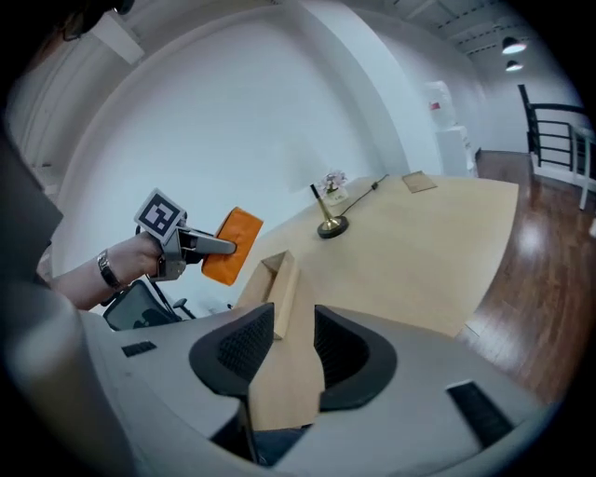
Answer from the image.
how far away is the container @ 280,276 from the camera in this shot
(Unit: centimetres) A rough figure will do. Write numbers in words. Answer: thirty-five centimetres
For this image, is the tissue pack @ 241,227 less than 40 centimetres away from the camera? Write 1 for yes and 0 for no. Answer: 1
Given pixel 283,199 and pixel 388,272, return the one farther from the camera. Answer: pixel 283,199
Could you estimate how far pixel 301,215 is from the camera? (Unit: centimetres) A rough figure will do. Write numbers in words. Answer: ninety-one centimetres
